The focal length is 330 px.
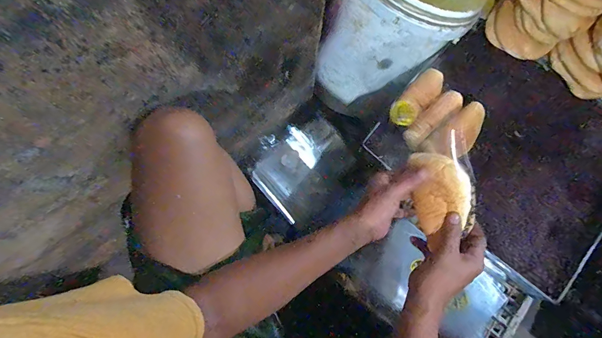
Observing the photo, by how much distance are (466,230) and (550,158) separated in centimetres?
49.9

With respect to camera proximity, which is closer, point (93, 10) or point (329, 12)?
point (93, 10)

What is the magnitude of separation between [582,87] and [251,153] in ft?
2.447

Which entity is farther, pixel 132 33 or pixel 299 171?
pixel 299 171

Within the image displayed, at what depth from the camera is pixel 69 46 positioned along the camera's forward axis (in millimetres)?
309

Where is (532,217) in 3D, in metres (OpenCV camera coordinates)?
(0.564, 0.118, 0.789)

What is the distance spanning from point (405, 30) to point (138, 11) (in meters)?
0.486

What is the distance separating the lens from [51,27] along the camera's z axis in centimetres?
27.9

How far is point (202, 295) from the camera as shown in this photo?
16.71 inches

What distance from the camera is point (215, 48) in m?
0.463

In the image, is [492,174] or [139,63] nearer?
[139,63]

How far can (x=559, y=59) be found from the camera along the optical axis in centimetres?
68.4

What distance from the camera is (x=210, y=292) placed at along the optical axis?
428 mm

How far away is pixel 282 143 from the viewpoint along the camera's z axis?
32.69 inches

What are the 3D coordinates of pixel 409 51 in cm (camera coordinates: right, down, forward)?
(22.8, -24.7, 67.8)

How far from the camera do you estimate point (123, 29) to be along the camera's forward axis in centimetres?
33.9

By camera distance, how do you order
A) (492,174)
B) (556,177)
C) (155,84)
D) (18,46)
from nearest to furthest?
(18,46) < (155,84) < (556,177) < (492,174)

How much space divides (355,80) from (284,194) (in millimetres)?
341

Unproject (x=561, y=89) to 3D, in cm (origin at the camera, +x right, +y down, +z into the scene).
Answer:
(57.4, -17.5, 71.2)

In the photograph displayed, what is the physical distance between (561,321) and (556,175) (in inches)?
16.04

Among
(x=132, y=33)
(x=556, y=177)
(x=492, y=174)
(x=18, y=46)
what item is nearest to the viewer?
(x=18, y=46)

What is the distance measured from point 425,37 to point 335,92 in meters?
0.241

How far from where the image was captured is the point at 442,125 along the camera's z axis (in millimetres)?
646
